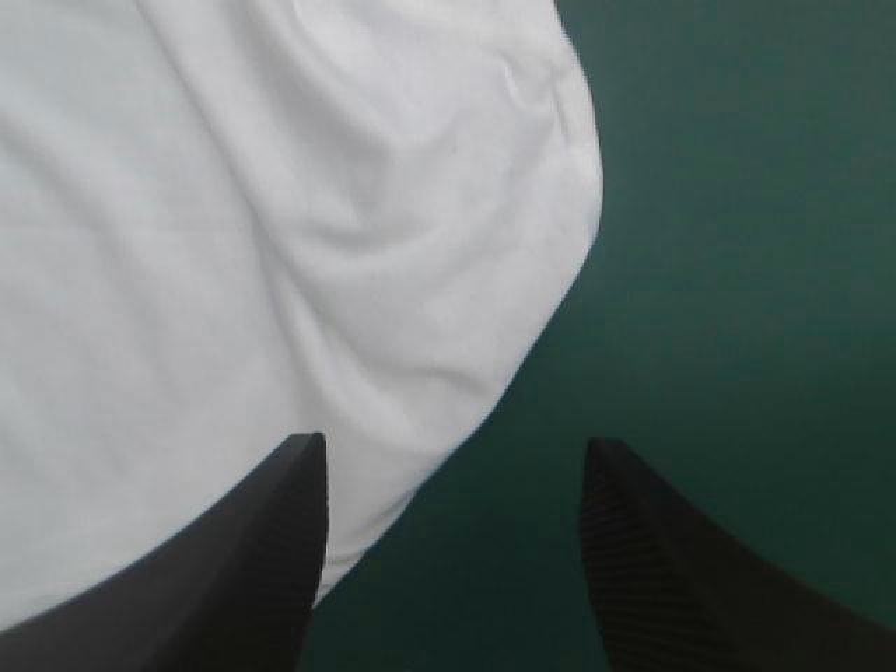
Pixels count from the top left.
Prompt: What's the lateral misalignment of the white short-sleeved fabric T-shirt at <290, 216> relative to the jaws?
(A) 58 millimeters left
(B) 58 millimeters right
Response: A

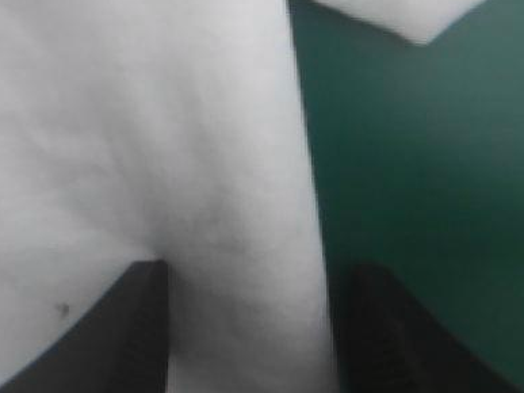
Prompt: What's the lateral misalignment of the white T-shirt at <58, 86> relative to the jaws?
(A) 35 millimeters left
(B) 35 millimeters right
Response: A

